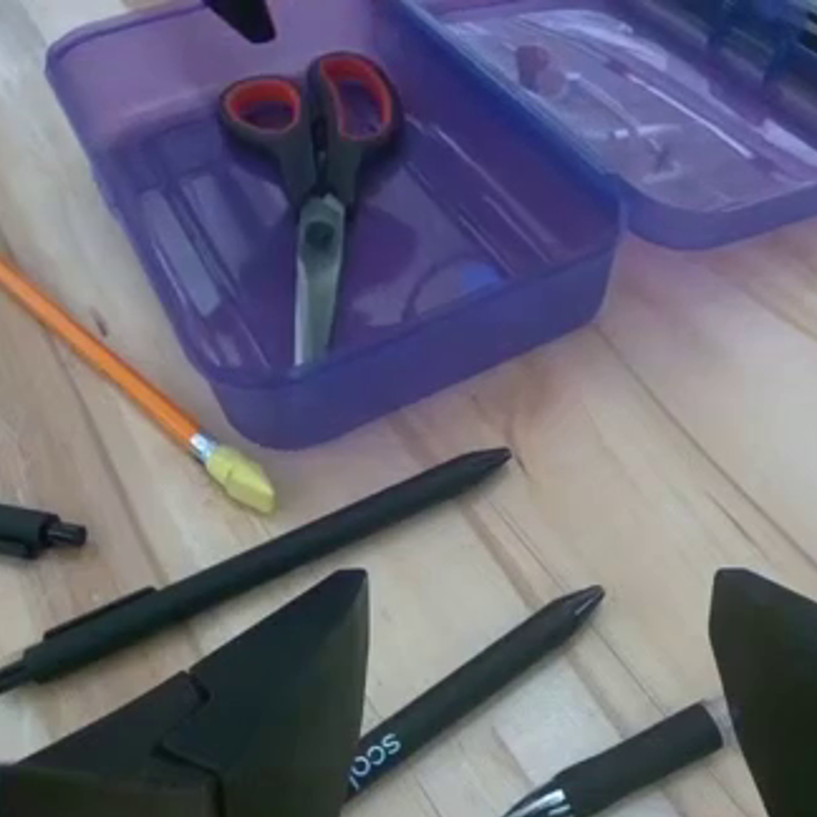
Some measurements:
To shift the view from the black pen near <530, 641> toward the scissors near <291, 122>, should the camera pan left or right?
Left.
Suppose the scissors near <291, 122> stays put and the black pen near <530, 641> gets nudged away from it. Seen from the camera, does the black pen near <530, 641> slide left or right?
Right.
